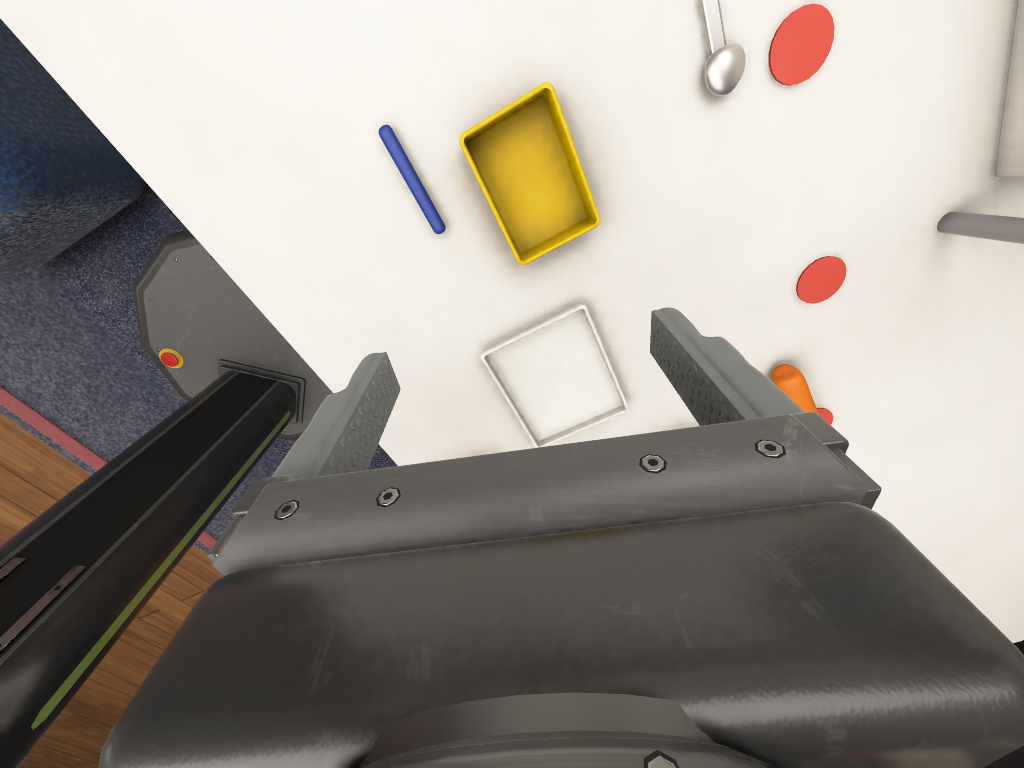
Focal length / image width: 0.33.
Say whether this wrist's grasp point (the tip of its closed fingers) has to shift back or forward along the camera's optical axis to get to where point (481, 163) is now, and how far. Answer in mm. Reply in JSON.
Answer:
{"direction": "forward", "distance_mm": 103}

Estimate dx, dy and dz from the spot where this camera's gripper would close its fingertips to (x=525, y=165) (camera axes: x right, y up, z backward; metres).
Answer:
(0.007, 0.141, -0.106)

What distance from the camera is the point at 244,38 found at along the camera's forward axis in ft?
0.76

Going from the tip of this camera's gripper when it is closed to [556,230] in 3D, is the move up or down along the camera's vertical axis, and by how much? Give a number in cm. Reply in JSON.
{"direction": "up", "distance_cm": 10.4}

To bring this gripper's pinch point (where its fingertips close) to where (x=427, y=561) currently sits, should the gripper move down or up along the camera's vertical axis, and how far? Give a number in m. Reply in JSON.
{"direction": "down", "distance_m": 0.042}

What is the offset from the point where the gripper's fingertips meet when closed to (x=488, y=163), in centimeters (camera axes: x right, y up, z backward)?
(-2.0, 14.1, -10.4)

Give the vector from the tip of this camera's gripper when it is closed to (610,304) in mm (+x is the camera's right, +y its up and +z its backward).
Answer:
(82, 54, -163)

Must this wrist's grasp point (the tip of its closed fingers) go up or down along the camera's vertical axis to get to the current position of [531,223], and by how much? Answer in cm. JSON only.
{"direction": "up", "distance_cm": 10.8}

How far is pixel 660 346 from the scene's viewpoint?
147 millimetres

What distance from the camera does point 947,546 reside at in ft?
1.72

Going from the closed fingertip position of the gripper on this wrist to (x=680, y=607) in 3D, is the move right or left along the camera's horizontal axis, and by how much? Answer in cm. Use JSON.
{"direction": "right", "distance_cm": 1.8}

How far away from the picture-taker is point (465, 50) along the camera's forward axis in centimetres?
23.9

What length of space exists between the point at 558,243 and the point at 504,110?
0.09 meters

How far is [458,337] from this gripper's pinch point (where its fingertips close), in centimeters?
17.9

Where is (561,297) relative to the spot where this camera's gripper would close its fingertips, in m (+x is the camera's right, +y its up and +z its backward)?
(0.039, 0.059, -0.157)

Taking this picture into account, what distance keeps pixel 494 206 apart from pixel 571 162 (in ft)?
0.20

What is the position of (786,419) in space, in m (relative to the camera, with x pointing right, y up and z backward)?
(0.053, -0.007, -0.073)

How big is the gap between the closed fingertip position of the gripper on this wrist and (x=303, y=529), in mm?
110

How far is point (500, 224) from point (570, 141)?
66 mm

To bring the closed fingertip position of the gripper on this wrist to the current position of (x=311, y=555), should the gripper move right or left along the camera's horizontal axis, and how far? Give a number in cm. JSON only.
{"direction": "left", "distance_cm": 3.8}
